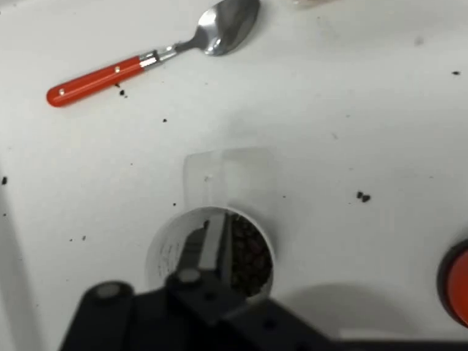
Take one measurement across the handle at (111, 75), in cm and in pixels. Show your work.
Actual span ≈ 9.8 cm
Endpoints: (47, 101), (157, 58)
Span in pixels = √((157 - 47)² + (101 - 58)²) = 118 px
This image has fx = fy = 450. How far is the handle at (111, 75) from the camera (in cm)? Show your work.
Distance from the camera = focal length × actual span / span in pixels = 450 × 9.8 / 118 = 37.4 cm
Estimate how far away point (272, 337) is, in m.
0.09
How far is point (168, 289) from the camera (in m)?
0.11
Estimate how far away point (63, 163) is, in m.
0.38
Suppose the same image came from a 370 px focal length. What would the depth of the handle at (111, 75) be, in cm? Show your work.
Distance from the camera = focal length × actual span / span in pixels = 370 × 9.8 / 118 = 30.7 cm
